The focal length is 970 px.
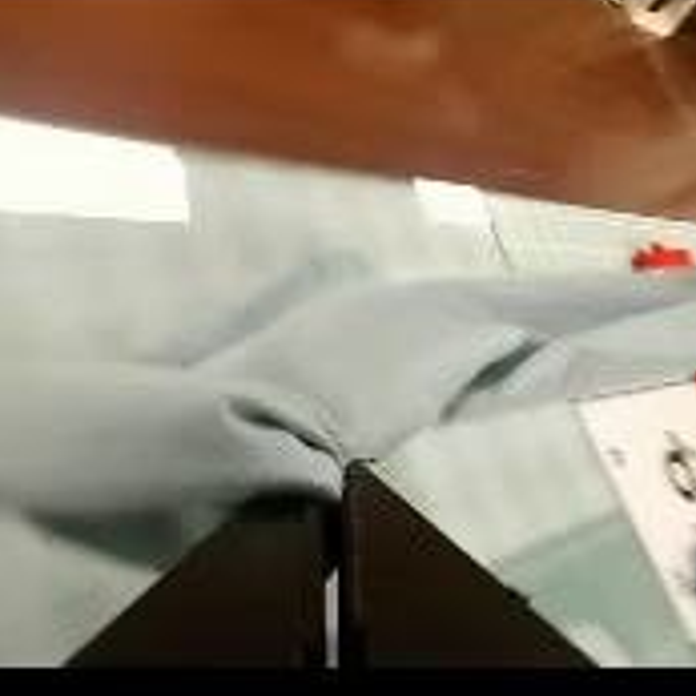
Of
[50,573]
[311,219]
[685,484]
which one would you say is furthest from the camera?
[685,484]

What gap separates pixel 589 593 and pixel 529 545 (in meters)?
0.080

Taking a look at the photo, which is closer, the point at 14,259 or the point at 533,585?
the point at 14,259

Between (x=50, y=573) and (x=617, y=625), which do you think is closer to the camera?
(x=50, y=573)

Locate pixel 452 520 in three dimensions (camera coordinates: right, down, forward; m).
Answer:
(0.086, 0.142, 0.793)

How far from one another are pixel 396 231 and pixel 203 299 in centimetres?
27.3

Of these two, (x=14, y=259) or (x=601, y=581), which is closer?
(x=14, y=259)

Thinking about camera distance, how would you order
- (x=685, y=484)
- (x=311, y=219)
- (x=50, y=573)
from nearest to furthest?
(x=50, y=573)
(x=311, y=219)
(x=685, y=484)

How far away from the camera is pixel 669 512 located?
3.364 ft

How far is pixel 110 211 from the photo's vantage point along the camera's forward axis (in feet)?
2.258

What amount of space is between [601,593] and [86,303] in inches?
21.03

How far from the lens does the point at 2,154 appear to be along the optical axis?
63.9cm

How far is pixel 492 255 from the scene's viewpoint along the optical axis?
103.8 centimetres

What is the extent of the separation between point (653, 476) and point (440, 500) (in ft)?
1.156

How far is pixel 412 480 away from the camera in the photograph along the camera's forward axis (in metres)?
0.786

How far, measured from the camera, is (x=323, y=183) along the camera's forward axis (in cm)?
88.4

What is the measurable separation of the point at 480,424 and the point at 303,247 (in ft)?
0.751

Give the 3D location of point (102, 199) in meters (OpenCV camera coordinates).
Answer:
(-0.175, -0.106, 0.687)

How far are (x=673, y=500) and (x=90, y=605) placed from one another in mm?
716

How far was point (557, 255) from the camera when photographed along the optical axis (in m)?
1.138

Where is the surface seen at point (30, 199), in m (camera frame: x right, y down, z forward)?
(-0.211, -0.099, 0.641)

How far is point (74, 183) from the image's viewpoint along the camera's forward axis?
2.206 feet

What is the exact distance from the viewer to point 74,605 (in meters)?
0.522
